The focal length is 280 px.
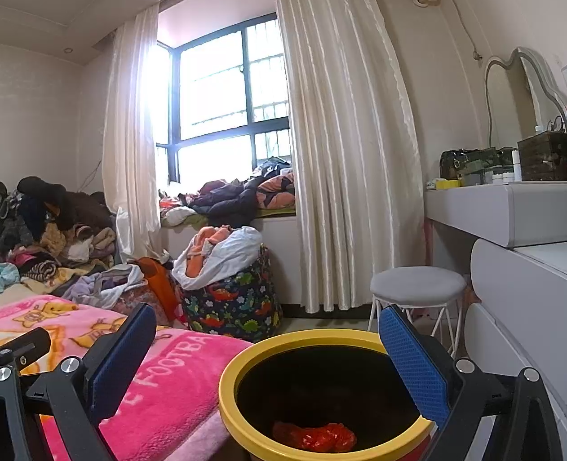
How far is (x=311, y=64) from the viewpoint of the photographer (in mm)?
1318

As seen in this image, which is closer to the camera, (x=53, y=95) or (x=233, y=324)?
(x=233, y=324)

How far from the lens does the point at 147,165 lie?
5.766 feet

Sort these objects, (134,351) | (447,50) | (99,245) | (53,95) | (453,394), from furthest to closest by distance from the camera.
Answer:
(53,95) > (99,245) > (447,50) > (134,351) > (453,394)

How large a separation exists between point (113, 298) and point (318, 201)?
1203 millimetres

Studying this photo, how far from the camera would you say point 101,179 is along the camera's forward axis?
201.1 centimetres

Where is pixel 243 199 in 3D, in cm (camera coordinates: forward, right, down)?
(163.4, -24.0, -18.7)

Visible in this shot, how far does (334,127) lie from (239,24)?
1.998 meters

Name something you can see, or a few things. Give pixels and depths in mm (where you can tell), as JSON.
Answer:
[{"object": "grey round stool", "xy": [418, 286], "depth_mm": 805}, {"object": "bin", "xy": [328, 459], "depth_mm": 168}, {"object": "white dresser", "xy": [539, 295]}]

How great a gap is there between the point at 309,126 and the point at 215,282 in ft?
2.999

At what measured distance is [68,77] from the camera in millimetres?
1962

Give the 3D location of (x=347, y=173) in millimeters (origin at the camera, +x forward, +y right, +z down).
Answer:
(1382, 330, -295)

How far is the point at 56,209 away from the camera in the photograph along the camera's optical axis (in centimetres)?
132.0

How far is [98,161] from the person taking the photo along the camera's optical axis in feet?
6.894

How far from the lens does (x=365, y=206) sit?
139.8cm

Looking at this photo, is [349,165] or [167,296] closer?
[349,165]

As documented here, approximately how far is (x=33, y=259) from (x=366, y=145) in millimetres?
2116

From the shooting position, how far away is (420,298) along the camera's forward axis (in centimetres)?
73.4
